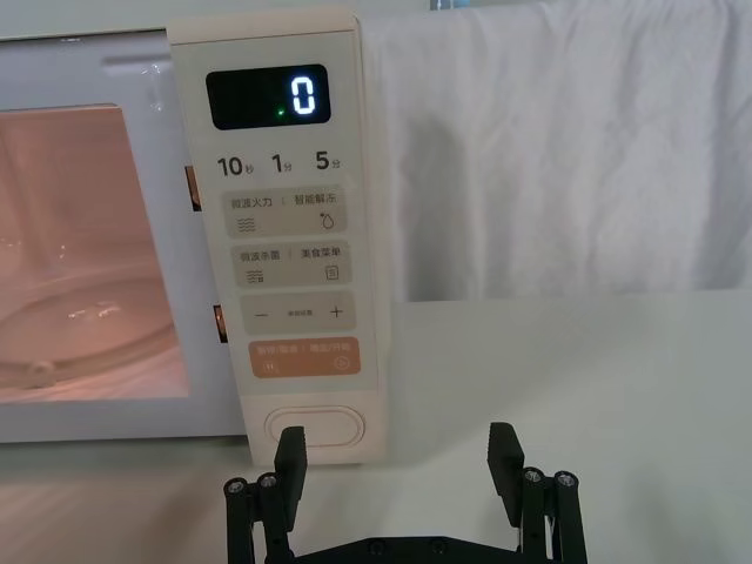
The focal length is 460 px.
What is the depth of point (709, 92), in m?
0.510
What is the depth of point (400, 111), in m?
0.532
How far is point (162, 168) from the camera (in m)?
0.214
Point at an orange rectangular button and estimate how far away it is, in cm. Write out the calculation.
Position in the image: (333, 355)
Edge pixels: (251, 359), (359, 355)
Size in the image = sqrt((359 - 251)^2 + (359 - 355)^2) = 108 px
Actual size: about 5.9 cm
Distance = focal length * actual size / size in the image = 460 * 5.9 / 108 = 25.1 cm
